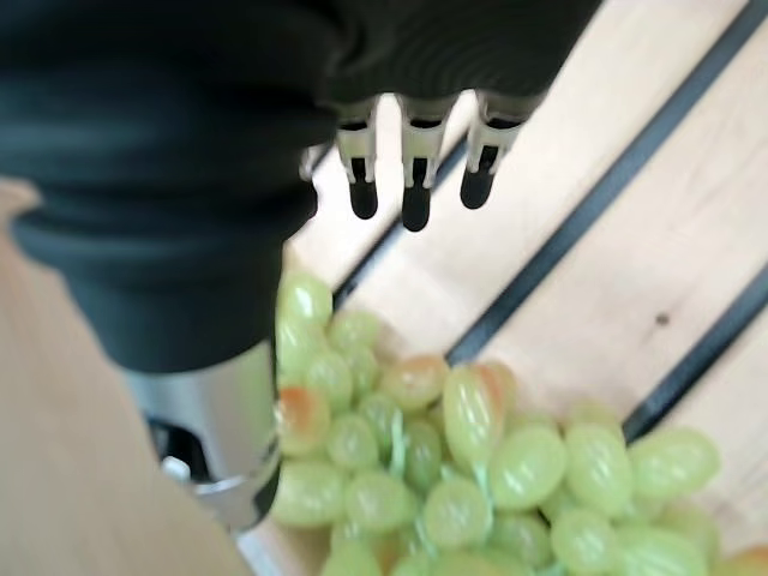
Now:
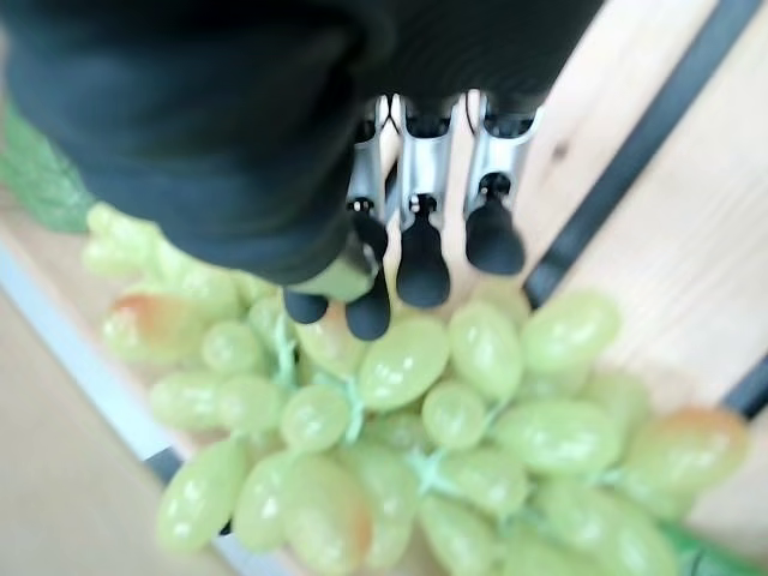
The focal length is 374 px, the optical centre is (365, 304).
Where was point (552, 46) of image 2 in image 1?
on the gripper
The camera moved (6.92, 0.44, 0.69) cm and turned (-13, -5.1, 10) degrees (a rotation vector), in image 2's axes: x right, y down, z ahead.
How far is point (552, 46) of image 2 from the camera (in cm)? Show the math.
Same point in image 1: it moves with the camera, so can't triangulate
Depth by eye ≈ 6.2 cm
